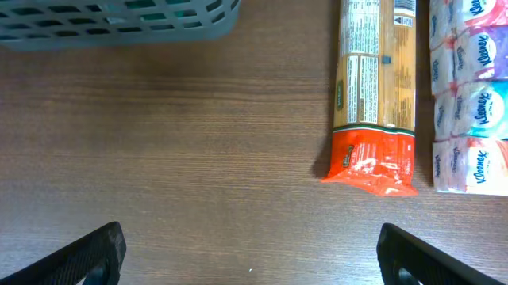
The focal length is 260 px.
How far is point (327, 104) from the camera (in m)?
0.305
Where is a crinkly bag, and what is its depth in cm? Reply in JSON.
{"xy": [480, 46], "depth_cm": 24.1}
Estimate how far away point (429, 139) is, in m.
0.290
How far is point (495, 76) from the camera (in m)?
0.234
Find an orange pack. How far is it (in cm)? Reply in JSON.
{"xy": [373, 146], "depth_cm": 25.8}
